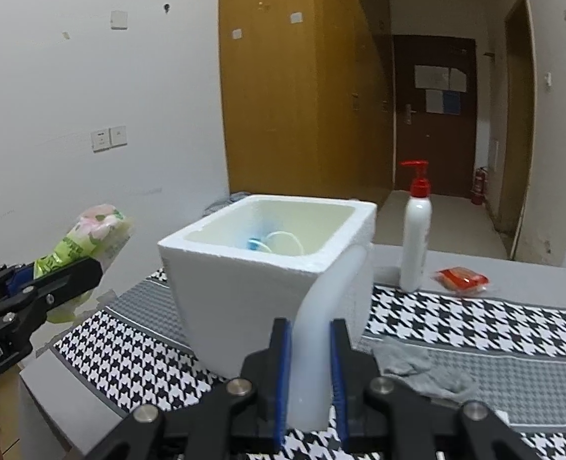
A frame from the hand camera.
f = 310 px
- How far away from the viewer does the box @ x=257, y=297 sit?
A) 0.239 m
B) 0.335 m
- A)
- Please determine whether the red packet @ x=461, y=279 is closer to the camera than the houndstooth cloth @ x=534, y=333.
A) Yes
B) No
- B)
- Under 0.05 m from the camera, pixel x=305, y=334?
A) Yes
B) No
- B)
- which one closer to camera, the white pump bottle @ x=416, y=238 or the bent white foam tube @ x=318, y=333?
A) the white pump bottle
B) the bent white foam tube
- B)
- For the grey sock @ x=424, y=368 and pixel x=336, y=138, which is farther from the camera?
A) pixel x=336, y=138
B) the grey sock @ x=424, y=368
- A)
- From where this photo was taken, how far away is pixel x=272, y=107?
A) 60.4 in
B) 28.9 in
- A)
